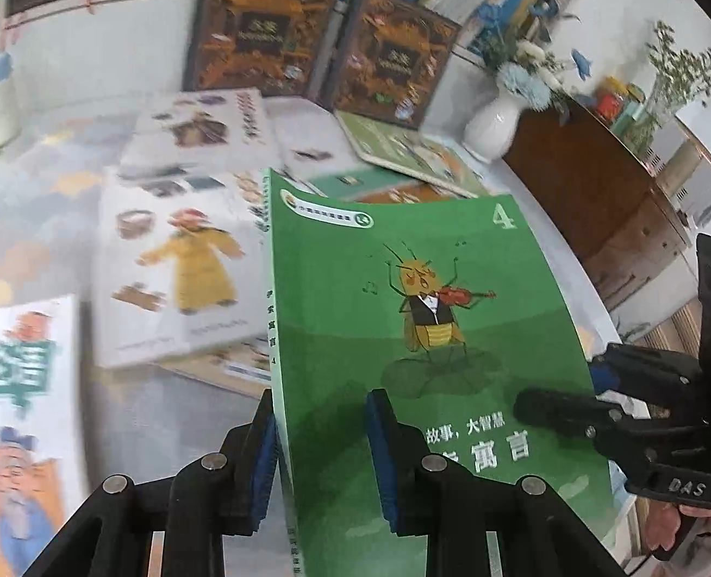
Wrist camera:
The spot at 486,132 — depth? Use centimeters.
56.8 cm
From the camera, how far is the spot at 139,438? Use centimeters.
14.9 cm
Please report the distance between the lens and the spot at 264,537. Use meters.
0.143 m
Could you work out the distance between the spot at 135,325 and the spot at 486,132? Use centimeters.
64.8 cm
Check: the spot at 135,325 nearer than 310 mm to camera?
Yes
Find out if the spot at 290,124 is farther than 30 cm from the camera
Yes
